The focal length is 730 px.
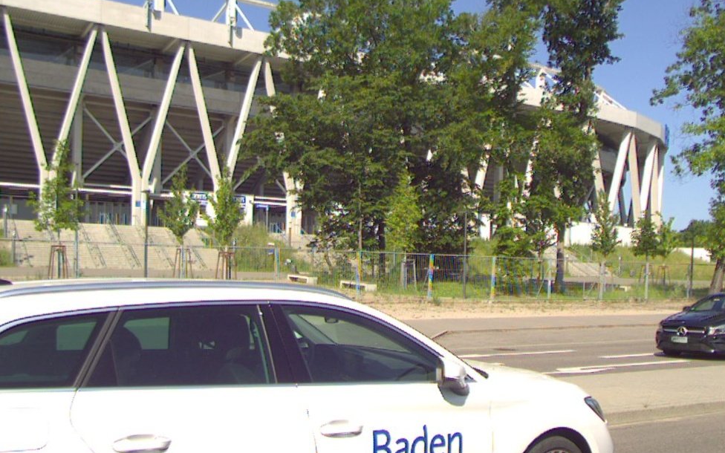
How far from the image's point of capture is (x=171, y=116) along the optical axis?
260ft

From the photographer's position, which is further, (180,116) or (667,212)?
(180,116)

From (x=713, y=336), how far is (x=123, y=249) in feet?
155

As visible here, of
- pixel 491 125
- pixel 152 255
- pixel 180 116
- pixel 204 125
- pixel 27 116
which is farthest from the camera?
pixel 180 116

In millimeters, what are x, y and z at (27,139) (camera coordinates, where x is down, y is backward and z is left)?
(-8685, -75941, 35256)

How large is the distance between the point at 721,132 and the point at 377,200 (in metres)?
17.0

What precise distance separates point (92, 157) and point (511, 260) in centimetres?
4934

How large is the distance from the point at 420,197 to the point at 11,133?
4966 centimetres

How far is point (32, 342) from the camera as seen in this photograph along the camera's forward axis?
267 centimetres

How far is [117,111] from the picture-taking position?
214 feet

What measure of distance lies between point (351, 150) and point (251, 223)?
29.0 m

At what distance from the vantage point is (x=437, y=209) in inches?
1856

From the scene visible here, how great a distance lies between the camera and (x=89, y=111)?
71.9 meters

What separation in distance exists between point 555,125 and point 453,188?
436 inches

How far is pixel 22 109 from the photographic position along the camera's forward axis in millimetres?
72135

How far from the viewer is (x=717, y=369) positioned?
36.3 feet

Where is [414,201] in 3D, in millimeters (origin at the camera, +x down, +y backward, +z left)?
(-1377, -43606, -3015)

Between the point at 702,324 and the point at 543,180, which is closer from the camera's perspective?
the point at 702,324

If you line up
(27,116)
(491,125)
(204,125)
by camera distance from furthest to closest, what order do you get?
1. (204,125)
2. (27,116)
3. (491,125)

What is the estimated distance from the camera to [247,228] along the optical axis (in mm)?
65183

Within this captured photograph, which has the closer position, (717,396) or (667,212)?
(717,396)

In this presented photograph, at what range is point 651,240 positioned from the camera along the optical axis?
55498 millimetres

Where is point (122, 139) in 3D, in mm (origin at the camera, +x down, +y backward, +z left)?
(-7479, -65933, 21860)
